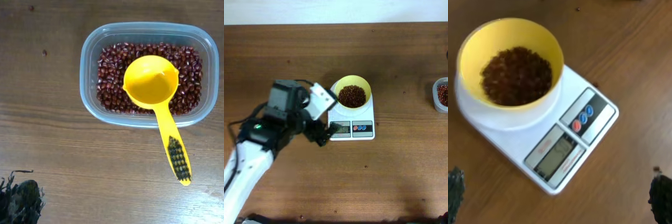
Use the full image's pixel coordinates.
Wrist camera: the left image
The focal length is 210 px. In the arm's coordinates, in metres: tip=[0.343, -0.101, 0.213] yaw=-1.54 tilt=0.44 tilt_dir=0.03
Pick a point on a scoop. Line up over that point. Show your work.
Scoop: pixel (151, 81)
Where the gripper would land: (142, 141)
Offset right in the picture ≈ 0.010 m
Offset up in the picture ≈ 0.080 m
Picture right, in the arm's axes = (cos(yaw), sin(yaw)) = (cos(-1.54), sin(-1.54)) = (0.031, -1.000)
Picture up, in the arm's axes = (-sin(yaw), cos(yaw)) = (1.000, 0.031)
Move = offset right · picture right + offset up · picture up = 0.010 · (0.031, -1.000) + 0.080 · (1.000, 0.031) = (0.080, -0.008) m
New position = tip + move = (0.343, -0.101) + (0.080, -0.008) = (0.423, -0.109) m
Distance to move = √(0.080² + (-0.008)²) = 0.080 m
Lined up already (within 0.02 m)? 0.080 ≥ 0.02, so no
